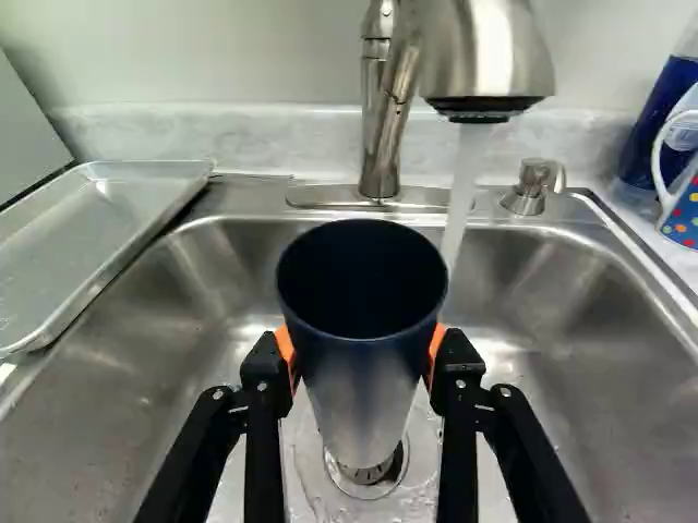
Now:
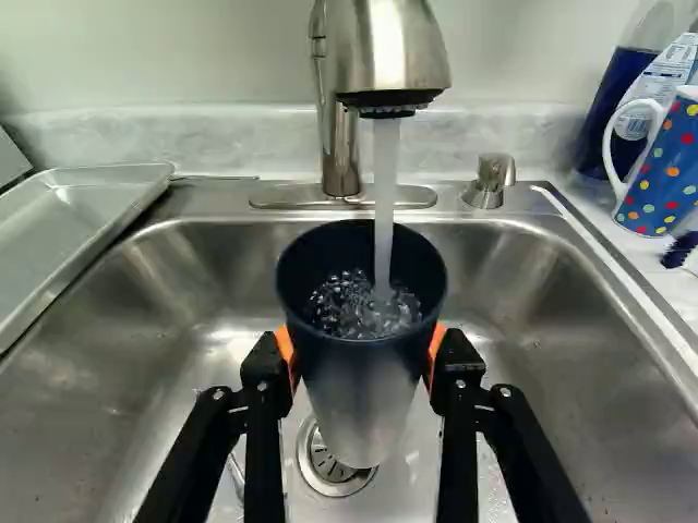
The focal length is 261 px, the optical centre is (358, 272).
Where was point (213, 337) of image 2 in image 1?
[243, 332]
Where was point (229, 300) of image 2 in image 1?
[261, 297]
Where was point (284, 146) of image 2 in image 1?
[320, 146]
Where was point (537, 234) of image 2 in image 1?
[583, 245]
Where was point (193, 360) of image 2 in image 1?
[223, 354]
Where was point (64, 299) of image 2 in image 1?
[110, 290]
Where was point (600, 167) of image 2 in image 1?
[646, 177]
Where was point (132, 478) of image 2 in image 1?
hidden
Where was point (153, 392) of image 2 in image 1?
[185, 385]
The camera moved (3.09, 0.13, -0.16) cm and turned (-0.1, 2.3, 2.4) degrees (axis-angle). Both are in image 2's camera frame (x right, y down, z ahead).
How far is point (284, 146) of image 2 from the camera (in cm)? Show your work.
Match in image 1: (320, 146)
Lens distortion: small
With the camera's turn undone = (320, 146) rotated by (0.1, -2.3, -2.4) degrees = (304, 146)
Parallax in x = 304 − 284 = 20 px
Pixels from centre = 304 − 358 = -54 px
Depth = (focal length × move right − pixels from centre × move ahead) / parallax = (261 × 3.09 − (-54) × (-0.16)) / 20 = (806.49 − 8.64) / 20 = 797.85 / 20 = 39.9 cm
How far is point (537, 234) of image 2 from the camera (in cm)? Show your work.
Match in image 1: (583, 245)
Lens distortion: small
With the camera's turn undone = (583, 245) rotated by (0.1, -2.3, -2.4) degrees = (564, 237)
Parallax in x = 564 − 537 = 27 px
Pixels from centre = 564 − 358 = 206 px
Depth = (focal length × move right − pixels from centre × move ahead) / parallax = (261 × 3.09 − 206 × (-0.16)) / 27 = (806.49 − (-32.96)) / 27 = 839.45 / 27 = 31.1 cm
